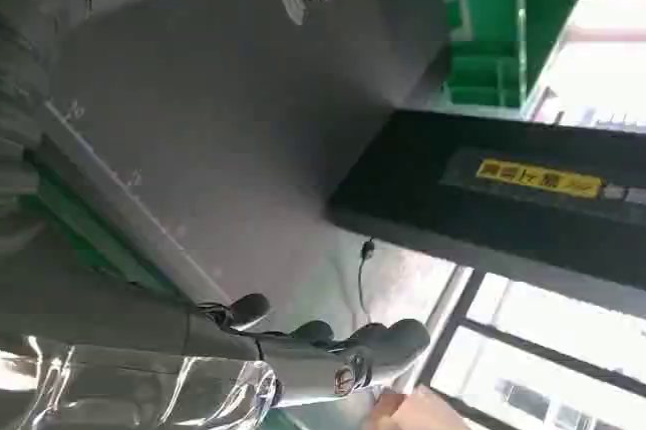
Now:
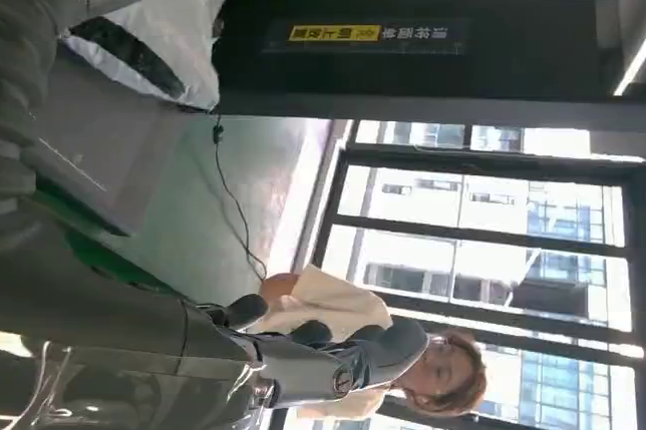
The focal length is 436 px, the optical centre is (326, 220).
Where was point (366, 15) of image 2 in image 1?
[585, 162]
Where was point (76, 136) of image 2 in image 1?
[222, 251]
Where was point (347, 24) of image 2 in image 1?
[556, 169]
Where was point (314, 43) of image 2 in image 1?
[507, 185]
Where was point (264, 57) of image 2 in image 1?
[442, 189]
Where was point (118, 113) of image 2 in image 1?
[271, 227]
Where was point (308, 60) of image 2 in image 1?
[496, 205]
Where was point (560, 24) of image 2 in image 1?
out of view
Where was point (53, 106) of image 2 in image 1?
[207, 221]
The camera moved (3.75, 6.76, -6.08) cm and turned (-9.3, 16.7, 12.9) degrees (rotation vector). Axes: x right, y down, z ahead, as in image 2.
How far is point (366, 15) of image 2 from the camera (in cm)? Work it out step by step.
In image 1: (585, 162)
Lens distortion: small
With the camera's turn undone = (585, 162) rotated by (9.3, -16.7, -12.9) degrees = (418, 59)
Parallax in x = 418 − 366 = 52 px
Pixels from centre = 418 − 326 = 92 px
Depth = (focal length × move right − pixels from centre × move ahead) ÷ parallax = (436 × 3.75 − 92 × (-6.08)) ÷ 52 = (1635 − (-559.36)) ÷ 52 = 2194.36 ÷ 52 = 42.2 cm
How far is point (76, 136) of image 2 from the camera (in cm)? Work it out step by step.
In image 1: (222, 251)
Lens distortion: small
With the camera's turn undone = (222, 251) rotated by (9.3, -16.7, -12.9) degrees = (77, 220)
Parallax in y = 220 − 136 = 84 px
Pixels from centre = 220 − 220 = 0 px
Depth = (focal length × move down − pixels from centre × move ahead) ÷ parallax = (436 × 6.76 − 0 × (-6.08)) ÷ 84 = (2947.36 − 0) ÷ 84 = 2947.36 ÷ 84 = 35.1 cm
